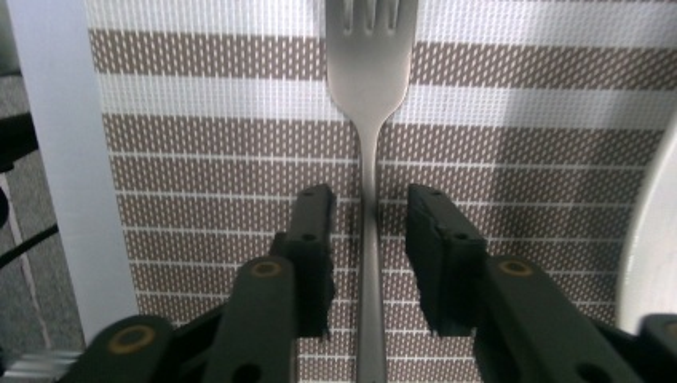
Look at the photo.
> Guess how far the point at (350, 157) is from the lens. [mm] Digits only.
106
> What's the range from the camera to the point at (385, 358)? [mm] Digits only.
128
> From the camera, how far is the point at (82, 106)? [mm] Digits only.
101
> distance from camera to the point at (599, 150)? [mm] Digits only.
107
